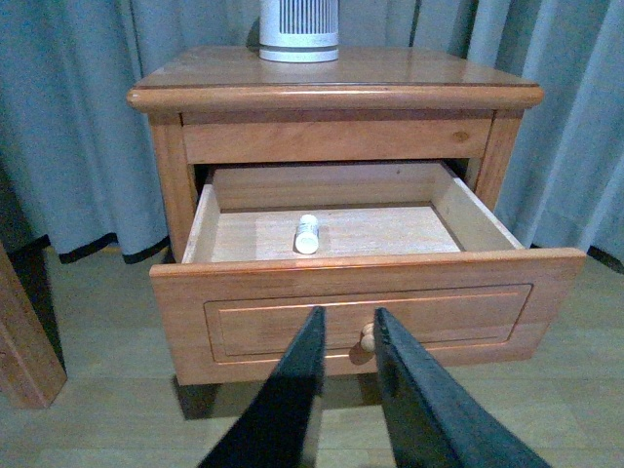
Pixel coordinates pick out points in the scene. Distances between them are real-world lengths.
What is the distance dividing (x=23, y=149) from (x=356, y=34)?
686 mm

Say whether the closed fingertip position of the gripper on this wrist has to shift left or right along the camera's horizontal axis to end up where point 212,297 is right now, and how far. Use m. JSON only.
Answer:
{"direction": "left", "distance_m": 0.086}

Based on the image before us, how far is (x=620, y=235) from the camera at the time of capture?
976mm

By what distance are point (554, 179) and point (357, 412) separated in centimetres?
69.0

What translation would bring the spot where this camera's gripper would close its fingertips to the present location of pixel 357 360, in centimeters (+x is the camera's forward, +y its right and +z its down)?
(25.1, 3.3, 8.8)

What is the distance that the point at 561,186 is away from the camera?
0.97 metres

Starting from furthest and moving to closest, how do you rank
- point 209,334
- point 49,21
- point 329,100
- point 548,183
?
point 548,183
point 49,21
point 329,100
point 209,334

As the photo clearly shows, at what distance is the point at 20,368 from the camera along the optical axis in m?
0.57

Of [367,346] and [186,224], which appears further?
[186,224]

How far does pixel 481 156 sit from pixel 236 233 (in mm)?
336

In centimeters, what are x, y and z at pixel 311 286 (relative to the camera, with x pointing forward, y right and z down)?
(30.4, 0.0, 3.6)

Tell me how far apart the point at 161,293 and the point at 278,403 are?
0.836 ft

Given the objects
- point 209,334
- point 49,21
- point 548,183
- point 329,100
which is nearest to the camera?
point 209,334

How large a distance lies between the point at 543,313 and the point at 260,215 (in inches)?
13.83

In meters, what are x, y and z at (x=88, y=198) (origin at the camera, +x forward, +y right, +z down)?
(0.898, -0.519, -0.096)

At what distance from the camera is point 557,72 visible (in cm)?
80.9

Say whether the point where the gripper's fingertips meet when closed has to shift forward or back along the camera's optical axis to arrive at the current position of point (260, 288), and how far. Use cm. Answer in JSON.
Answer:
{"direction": "forward", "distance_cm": 20.0}

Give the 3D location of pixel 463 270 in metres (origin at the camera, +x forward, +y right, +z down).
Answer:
(0.313, 0.122, 0.025)

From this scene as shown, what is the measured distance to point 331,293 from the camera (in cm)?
31.1

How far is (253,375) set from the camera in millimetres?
352

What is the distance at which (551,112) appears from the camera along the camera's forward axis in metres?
0.85

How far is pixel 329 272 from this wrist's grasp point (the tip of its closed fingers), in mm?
197

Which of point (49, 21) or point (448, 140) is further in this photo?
point (49, 21)

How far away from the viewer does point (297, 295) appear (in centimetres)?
30.8

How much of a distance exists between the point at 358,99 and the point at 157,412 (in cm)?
56.0

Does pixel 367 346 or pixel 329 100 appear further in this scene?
pixel 329 100

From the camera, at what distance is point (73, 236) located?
90.2 centimetres
